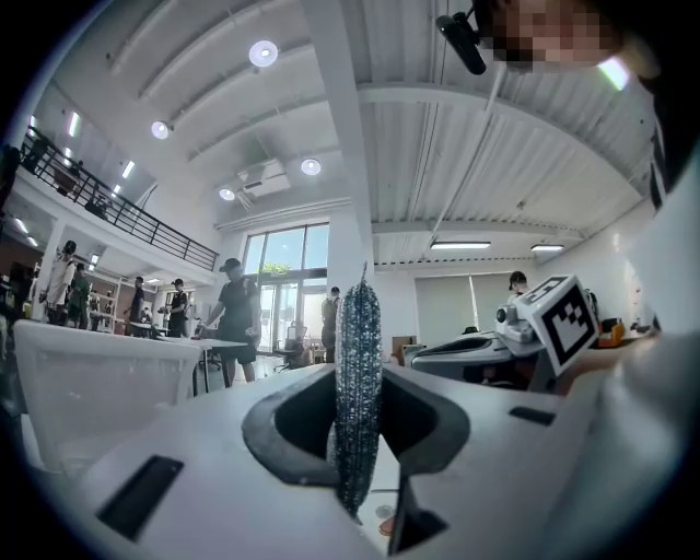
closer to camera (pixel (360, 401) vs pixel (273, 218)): Pixel (360, 401).
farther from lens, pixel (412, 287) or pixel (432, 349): Pixel (412, 287).
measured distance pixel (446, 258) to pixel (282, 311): 15.6 ft.
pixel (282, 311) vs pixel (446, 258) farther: Pixel (282, 311).
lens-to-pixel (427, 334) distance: 12.0 ft.
